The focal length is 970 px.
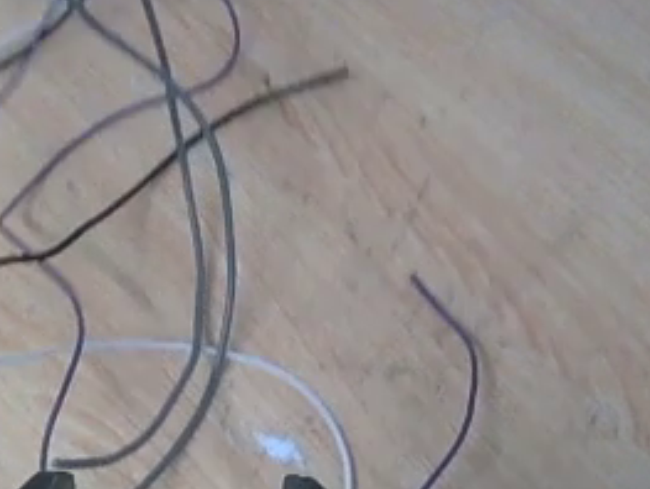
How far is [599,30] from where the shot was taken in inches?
14.62

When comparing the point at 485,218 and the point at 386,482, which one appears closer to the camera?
the point at 386,482

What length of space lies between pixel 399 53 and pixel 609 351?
0.135 m

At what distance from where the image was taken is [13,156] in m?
0.360

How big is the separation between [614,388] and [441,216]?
0.080 meters

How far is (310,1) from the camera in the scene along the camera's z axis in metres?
0.387

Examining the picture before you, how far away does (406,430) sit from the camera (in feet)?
0.982

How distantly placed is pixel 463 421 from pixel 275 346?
0.064 metres

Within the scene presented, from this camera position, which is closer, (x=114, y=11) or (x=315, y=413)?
(x=315, y=413)

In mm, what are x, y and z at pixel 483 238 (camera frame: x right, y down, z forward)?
(51, -1, 332)

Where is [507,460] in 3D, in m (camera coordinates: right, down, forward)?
(0.055, 0.065, 0.293)

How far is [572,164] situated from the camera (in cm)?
34.4

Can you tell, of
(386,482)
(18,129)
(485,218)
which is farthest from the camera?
(18,129)

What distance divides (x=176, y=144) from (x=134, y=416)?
10.5 centimetres

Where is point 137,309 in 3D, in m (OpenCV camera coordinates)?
(-0.063, 0.022, 0.325)

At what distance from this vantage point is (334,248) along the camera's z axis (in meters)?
0.333

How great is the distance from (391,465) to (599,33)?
0.582 ft

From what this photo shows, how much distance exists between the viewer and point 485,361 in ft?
1.016

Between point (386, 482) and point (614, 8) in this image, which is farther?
point (614, 8)

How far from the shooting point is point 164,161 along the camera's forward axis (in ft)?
1.163

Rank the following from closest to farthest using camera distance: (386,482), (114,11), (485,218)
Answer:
1. (386,482)
2. (485,218)
3. (114,11)

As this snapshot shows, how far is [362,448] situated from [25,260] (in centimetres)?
13.6

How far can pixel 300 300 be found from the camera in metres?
0.324
